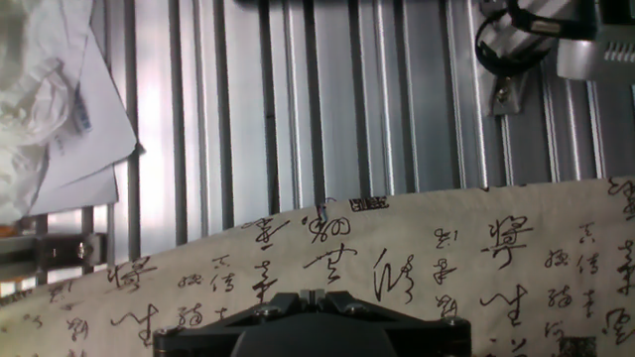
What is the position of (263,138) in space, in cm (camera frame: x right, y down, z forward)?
(-4.8, -3.1, 38.0)

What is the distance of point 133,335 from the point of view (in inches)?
14.26

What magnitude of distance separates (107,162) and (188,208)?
79 mm

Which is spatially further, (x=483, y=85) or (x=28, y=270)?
(x=483, y=85)

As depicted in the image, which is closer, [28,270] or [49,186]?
[28,270]

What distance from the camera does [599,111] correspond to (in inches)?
15.03

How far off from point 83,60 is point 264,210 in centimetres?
20.2

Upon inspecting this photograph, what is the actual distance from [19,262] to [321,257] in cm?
21.9

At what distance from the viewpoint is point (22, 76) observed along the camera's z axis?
373mm

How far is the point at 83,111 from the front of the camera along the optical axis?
1.255ft

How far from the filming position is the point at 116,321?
363 millimetres

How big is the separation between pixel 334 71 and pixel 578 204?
0.751 ft

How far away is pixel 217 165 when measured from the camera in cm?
37.8

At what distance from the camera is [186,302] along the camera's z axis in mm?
364

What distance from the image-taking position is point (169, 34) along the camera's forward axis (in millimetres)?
389

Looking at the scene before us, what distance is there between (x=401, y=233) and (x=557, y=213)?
128 millimetres

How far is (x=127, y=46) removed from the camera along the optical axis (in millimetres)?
389

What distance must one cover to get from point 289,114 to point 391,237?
0.134 metres

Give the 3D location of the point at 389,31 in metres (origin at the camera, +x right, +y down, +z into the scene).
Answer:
(0.060, -0.124, 0.388)

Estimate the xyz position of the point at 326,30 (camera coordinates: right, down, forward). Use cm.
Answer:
(0.6, -12.5, 38.8)
